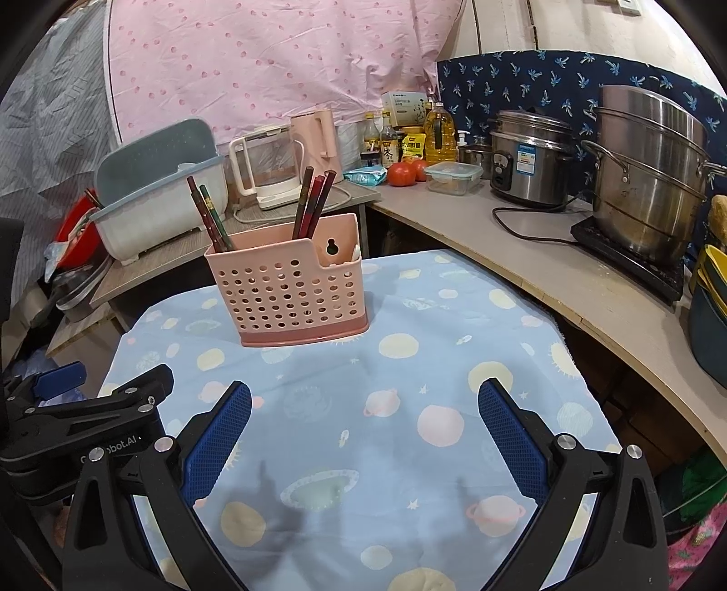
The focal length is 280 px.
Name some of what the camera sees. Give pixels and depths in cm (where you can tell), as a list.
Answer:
- rice cooker (532, 158): 53.5 cm
- steel steamer pot (650, 172)
- blue planet-print tablecloth (409, 387): 29.4 cm
- pink perforated utensil holder (291, 286): 31.8 cm

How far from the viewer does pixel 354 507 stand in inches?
7.67

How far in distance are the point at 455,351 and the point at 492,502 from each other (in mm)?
185

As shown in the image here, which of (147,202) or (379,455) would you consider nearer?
(379,455)

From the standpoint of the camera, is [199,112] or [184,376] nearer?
[184,376]

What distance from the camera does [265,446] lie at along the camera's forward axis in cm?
24.7

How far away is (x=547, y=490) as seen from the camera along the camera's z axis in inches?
1.96

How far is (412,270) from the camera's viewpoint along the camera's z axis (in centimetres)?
49.1

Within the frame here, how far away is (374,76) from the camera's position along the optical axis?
849 millimetres

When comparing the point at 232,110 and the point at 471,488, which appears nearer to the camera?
the point at 471,488

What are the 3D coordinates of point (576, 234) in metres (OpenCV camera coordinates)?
(0.419, -0.142, 0.431)

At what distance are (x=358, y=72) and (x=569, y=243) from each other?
953mm

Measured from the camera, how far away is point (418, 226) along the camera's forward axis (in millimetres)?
578

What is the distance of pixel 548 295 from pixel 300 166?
2.424 ft

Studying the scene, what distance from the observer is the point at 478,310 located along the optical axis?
0.385 meters

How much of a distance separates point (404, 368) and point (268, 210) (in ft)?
1.842

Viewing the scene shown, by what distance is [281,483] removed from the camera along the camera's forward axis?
0.705 ft

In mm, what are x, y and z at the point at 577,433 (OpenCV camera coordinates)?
(221, 133, 210)
